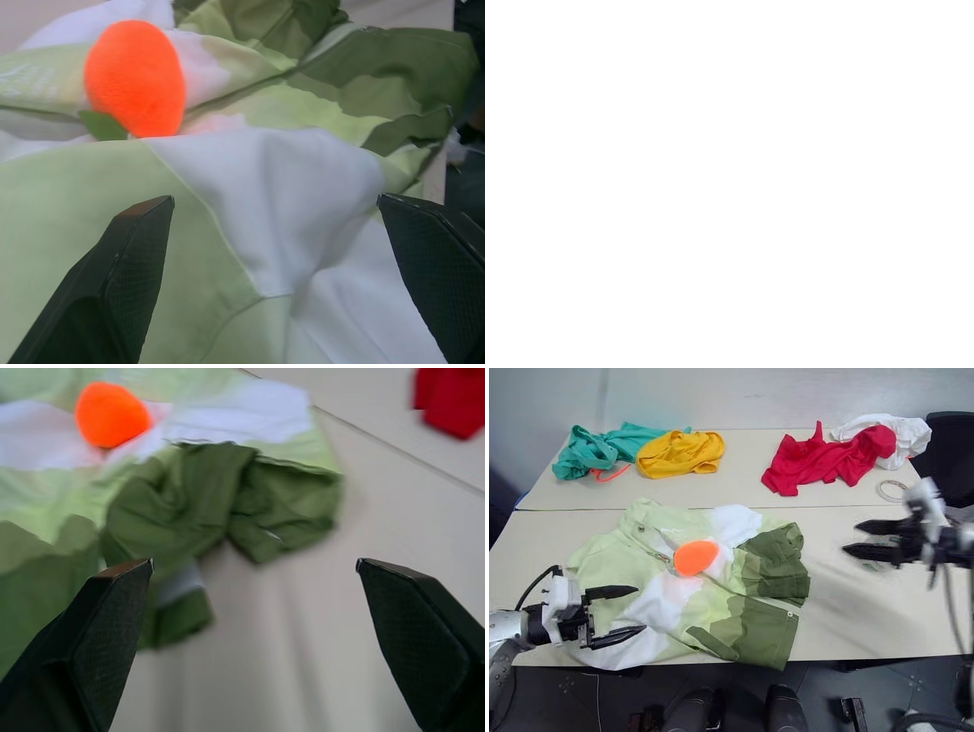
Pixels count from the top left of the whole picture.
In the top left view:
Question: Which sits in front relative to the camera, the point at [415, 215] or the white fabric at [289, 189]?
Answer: point at [415, 215]

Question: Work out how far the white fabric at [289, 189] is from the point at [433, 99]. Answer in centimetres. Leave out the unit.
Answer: 16.9

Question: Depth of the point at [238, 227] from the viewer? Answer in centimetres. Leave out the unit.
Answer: 12.3

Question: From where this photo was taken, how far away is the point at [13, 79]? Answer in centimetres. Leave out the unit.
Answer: 19.6

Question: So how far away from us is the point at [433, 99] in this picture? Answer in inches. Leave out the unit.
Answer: 8.9

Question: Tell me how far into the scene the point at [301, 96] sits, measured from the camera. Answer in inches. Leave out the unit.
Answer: 9.3

